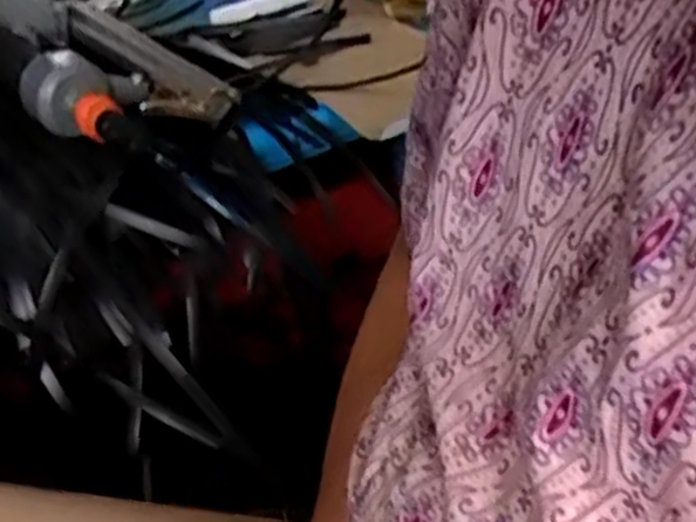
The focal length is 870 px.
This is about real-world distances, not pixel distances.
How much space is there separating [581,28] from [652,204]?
5.8 cm

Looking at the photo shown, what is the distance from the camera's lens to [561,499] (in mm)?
183

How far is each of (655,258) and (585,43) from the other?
0.07 meters

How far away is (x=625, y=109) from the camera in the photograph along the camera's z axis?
19.7 cm

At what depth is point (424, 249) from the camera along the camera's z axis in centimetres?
26.1

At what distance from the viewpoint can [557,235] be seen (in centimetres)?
21.4

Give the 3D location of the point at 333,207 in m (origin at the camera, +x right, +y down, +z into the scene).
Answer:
(-0.011, -0.039, 0.718)

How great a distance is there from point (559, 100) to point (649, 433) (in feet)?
0.29

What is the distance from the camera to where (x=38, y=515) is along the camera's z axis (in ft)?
1.50

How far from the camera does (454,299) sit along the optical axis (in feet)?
0.81

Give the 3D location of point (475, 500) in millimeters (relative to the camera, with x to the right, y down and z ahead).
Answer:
(31, 59, 207)

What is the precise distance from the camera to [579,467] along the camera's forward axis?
18.4 centimetres

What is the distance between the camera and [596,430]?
175 mm

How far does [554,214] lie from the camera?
216 mm

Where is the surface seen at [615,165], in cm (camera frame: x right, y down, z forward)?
(5.9, -2.0, 19.6)
